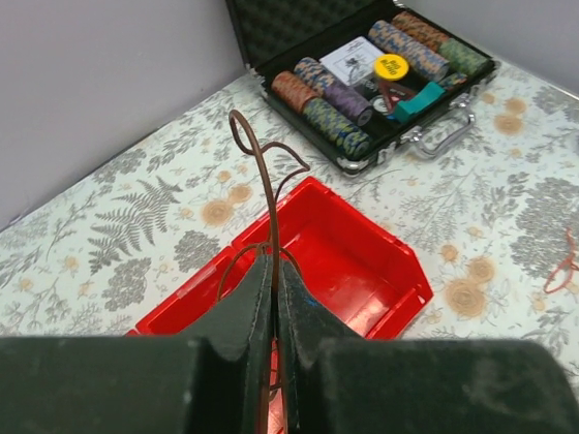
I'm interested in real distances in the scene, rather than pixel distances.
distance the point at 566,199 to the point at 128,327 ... 55.4 cm
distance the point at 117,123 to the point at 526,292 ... 55.9 cm
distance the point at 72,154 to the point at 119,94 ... 10.3 cm
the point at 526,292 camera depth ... 45.5 cm
